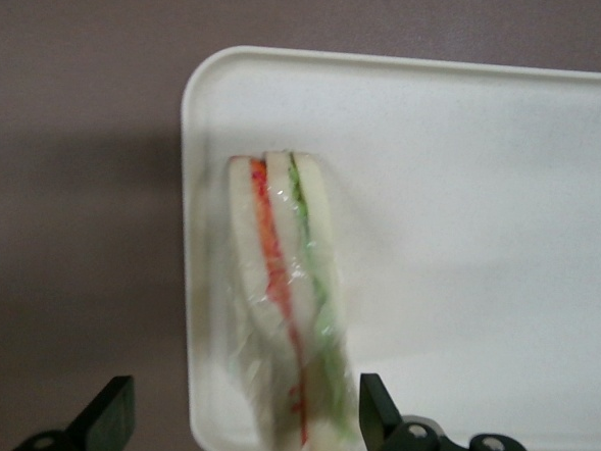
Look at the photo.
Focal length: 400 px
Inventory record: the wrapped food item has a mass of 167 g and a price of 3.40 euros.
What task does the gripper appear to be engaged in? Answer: Picking up or placing a sandwich.
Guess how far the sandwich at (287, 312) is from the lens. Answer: In this image, the depth of the sandwich at (287, 312) is roughly 159 mm.
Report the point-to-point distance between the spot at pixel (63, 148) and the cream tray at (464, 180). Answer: The segment joining the spot at pixel (63, 148) and the cream tray at (464, 180) has a length of 235 mm.
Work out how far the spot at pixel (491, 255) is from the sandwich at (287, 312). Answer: The real-world distance between the spot at pixel (491, 255) and the sandwich at (287, 312) is approximately 157 mm.
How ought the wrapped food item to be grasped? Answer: Gently, without squeezing it.
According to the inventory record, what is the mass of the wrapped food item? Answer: The recorded mass of the wrapped food item is 167 g.
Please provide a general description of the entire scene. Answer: A sandwich in clear plastic wrapping, with red and green layers between slices of white bread, lies near the left side of a white tray. The tray has rounded corners and rests on a plain brownish surface. Two dark gripper fingers are visible at the bottom edge of the photo.
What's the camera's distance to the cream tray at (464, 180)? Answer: The scene depth at the cream tray at (464, 180) is 237 mm.
